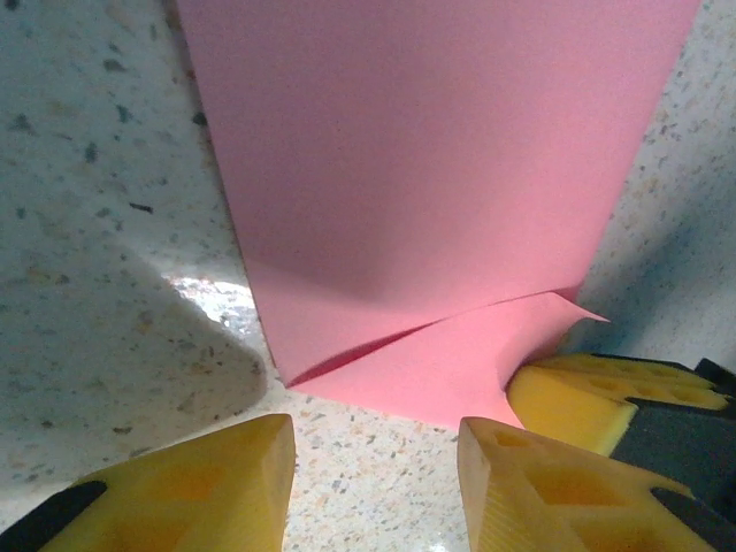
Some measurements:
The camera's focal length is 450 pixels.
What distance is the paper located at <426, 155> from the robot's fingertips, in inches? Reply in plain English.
I'd put it at 2.3 in.
